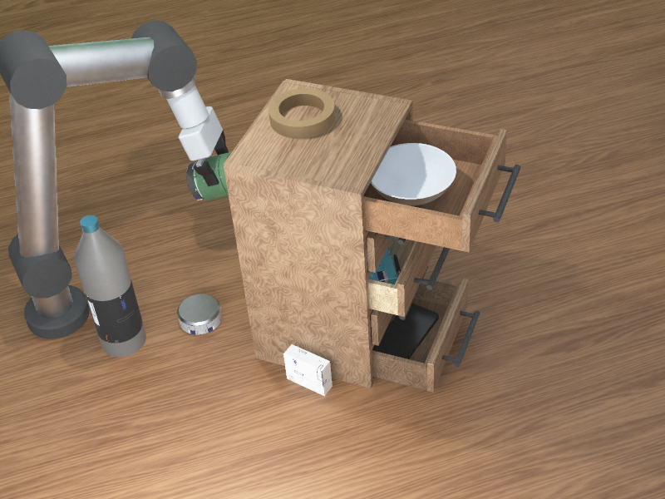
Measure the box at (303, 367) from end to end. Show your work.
Actual size ~ 9.4 cm
Opposite edges: (284, 358), (331, 380)
Size in pixels = sqrt((331 - 284)**2 + (380 - 358)**2) = 52 px
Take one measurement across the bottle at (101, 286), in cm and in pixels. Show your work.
Actual size ~ 8.4 cm
Opposite edges: (85, 292), (130, 278)
Size in pixels = sqrt((130 - 85)**2 + (292 - 278)**2) = 47 px
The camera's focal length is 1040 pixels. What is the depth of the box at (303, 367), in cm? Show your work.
Depth = focal length * actual size / size in pixels = 1040 * 9.4 / 52 = 188.0 cm
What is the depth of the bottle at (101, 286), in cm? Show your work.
Depth = focal length * actual size / size in pixels = 1040 * 8.4 / 47 = 185.9 cm
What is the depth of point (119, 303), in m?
1.911
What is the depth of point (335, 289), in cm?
176.0
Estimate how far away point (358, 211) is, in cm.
161.8
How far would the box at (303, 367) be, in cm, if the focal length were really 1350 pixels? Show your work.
Depth = focal length * actual size / size in pixels = 1350 * 9.4 / 52 = 244.0 cm
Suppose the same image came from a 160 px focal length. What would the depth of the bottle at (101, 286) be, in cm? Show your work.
Depth = focal length * actual size / size in pixels = 160 * 8.4 / 47 = 28.6 cm
